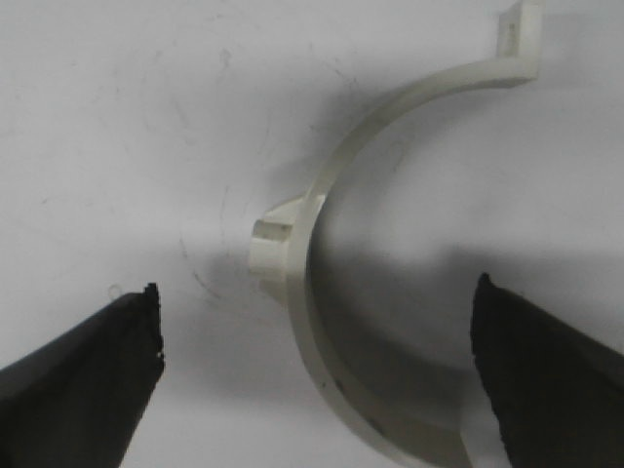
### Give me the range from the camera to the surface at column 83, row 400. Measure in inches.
3.1 inches

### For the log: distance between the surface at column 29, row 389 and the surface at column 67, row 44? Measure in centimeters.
12.4 centimeters

